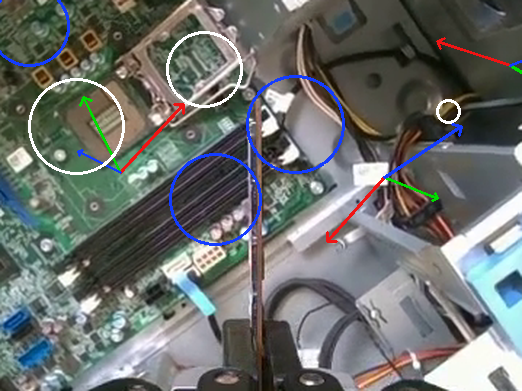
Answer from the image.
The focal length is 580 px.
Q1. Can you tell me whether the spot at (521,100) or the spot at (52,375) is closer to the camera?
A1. spot at (521,100)

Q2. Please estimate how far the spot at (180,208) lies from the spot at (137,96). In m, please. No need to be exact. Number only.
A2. 0.07

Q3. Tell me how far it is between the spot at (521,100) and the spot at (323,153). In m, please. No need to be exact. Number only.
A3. 0.13

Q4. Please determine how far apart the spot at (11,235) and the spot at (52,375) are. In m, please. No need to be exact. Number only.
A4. 0.09

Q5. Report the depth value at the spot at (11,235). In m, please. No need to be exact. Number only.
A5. 0.35

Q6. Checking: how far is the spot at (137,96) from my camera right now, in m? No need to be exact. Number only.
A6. 0.35

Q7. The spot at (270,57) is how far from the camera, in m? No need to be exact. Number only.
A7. 0.36

